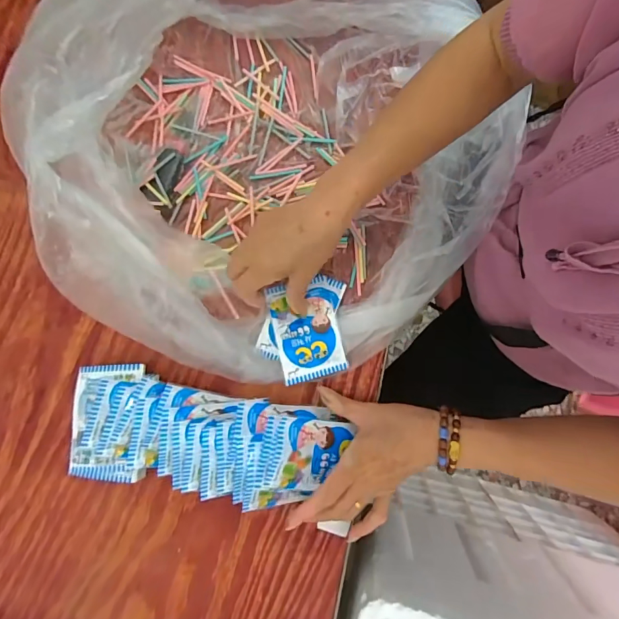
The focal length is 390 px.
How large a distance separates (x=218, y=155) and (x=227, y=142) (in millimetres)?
19

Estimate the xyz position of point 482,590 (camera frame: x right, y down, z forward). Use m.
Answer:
(0.195, 0.305, 0.443)

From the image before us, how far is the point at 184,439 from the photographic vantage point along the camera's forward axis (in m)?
0.403

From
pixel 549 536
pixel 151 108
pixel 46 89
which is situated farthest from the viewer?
pixel 549 536

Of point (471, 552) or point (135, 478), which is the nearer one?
point (135, 478)

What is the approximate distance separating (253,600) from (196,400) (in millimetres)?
207

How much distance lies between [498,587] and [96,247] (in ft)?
1.845

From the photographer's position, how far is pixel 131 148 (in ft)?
1.521

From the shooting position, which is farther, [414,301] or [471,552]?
[471,552]

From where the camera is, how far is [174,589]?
1.445ft

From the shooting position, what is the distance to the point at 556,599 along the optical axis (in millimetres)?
445

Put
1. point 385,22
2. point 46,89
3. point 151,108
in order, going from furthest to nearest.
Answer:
1. point 151,108
2. point 385,22
3. point 46,89

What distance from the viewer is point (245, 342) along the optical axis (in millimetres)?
435

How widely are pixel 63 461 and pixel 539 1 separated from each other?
0.618 m

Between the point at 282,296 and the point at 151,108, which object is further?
the point at 151,108

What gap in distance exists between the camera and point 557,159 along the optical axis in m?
0.235

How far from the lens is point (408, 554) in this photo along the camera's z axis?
19.20 inches

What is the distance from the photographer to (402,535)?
0.521 meters

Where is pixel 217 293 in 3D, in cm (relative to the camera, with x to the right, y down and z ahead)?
(-9.8, -2.2, 44.5)

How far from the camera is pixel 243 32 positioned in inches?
17.84

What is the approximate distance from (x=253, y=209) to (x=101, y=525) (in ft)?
1.213

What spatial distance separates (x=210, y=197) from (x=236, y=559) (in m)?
0.389

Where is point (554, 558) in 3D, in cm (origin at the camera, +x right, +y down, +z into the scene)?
(34.0, 33.6, 53.4)
